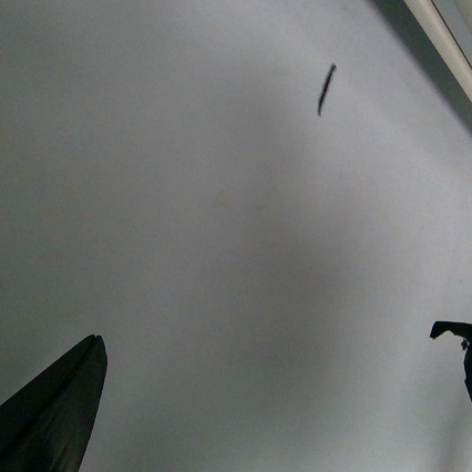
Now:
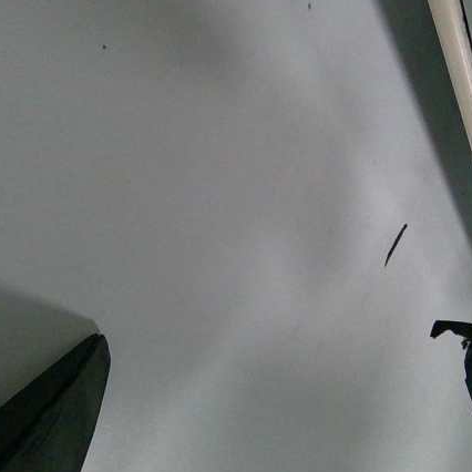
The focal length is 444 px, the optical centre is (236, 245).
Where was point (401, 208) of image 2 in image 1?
[323, 48]
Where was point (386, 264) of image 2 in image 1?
[319, 112]
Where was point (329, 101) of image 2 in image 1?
out of view
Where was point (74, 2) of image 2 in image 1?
out of view
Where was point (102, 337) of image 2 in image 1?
on the gripper
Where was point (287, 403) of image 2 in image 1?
[234, 272]
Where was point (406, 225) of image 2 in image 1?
[334, 66]
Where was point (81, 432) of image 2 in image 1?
on the gripper
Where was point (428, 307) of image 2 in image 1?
[391, 156]
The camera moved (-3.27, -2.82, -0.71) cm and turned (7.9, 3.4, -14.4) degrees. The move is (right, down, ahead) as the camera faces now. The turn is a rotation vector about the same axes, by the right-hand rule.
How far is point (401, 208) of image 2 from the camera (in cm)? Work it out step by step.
Same point in image 1: (323, 48)
Lens distortion: small
With the camera's turn undone = (323, 48) rotated by (-7.9, -3.4, 14.4) degrees = (329, 141)
Shift in x = 329 − 401 = -72 px
Pixels from centre = 329 − 236 = 93 px
Depth = (focal length × move right − pixels from centre × move ahead) ÷ shift = (444 × (-3.27) − 93 × (-0.71)) ÷ (-72) = (-1451.88 − (-66.03)) ÷ (-72) = -1385.85 ÷ (-72) = 19.2 cm
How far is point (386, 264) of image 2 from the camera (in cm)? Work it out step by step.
Same point in image 1: (319, 112)
Lens distortion: small
With the camera's turn undone = (319, 112) rotated by (-7.9, -3.4, 14.4) degrees = (312, 197)
Shift in x = 312 − 386 = -74 px
Pixels from centre = 312 − 236 = 76 px
Depth = (focal length × move right − pixels from centre × move ahead) ÷ shift = (444 × (-3.27) − 76 × (-0.71)) ÷ (-74) = (-1451.88 − (-53.96)) ÷ (-74) = -1397.92 ÷ (-74) = 18.9 cm
